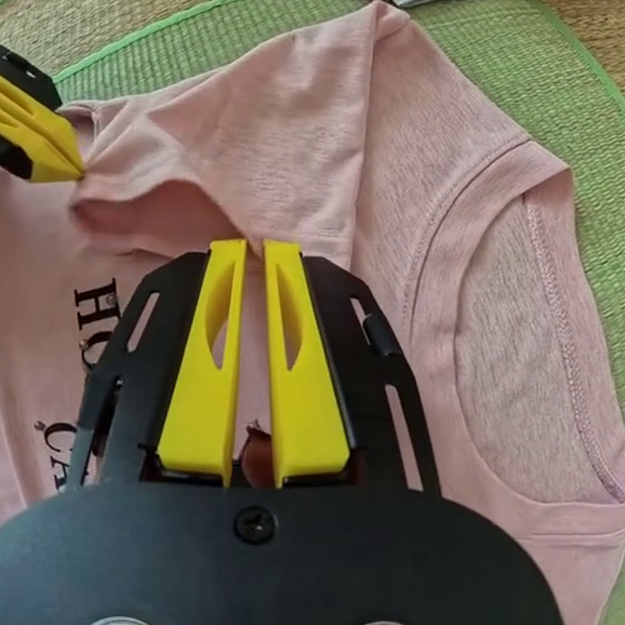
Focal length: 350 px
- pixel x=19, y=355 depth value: 21.8 cm
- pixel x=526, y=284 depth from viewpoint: 20.1 cm
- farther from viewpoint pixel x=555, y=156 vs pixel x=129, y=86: pixel x=129, y=86
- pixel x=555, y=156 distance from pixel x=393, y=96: 11.8 cm
